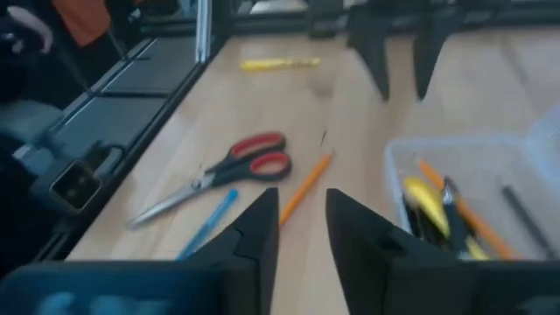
### If this photo were mirrored by mistake, on which side of the orange pencil located at column 434, row 176 would the blue pen located at column 211, row 223 appear, right or left?
right

### If you're looking at the orange pencil located at column 434, row 176 in the image and want to look at the blue pen located at column 211, row 223 next, which way do you shift your gaze, left or right?
left

